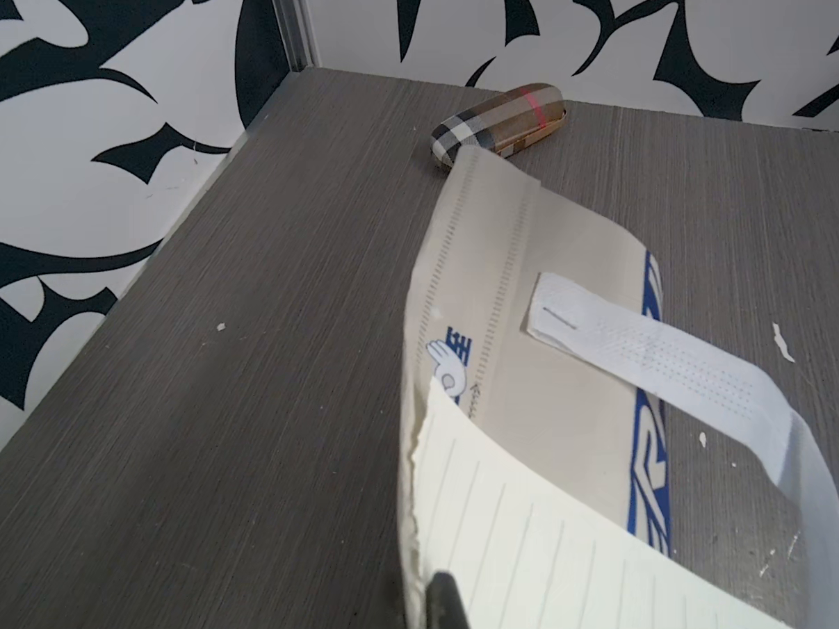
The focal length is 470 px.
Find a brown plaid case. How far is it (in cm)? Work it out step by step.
Location: (514, 119)
Edges: (487, 101), (511, 154)
Span in pixels = √((511 − 487)² + (154 − 101)²) = 58 px
Physical span ≈ 5.9 cm
Distance = focal length × physical span ÷ span in pixels = 470 × 5.9 ÷ 58 = 47.8 cm
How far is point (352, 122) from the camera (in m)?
0.569
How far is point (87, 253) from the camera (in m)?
0.414
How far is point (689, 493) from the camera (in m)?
0.311
